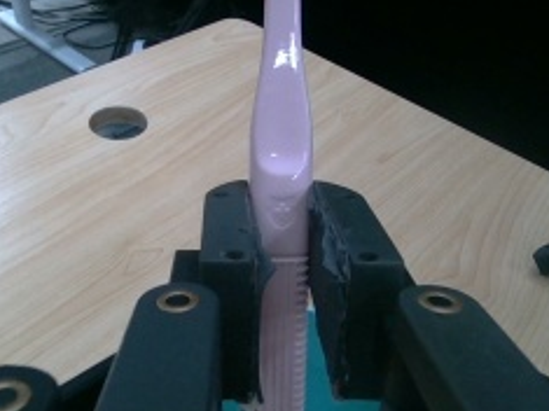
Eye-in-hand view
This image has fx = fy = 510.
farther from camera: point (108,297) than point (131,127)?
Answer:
nope
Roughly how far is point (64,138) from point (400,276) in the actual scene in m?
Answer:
0.381
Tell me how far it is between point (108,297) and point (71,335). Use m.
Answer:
0.032
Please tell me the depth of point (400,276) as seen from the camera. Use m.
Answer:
0.080
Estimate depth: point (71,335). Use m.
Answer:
0.281
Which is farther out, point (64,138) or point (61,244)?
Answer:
point (64,138)
